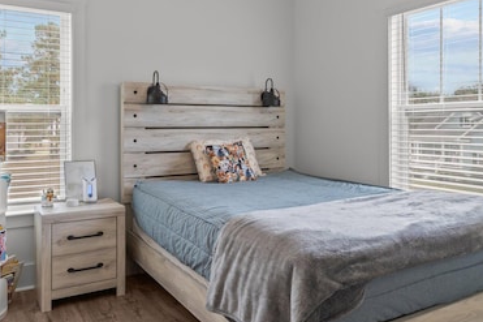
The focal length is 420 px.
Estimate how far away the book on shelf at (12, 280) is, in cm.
286.1
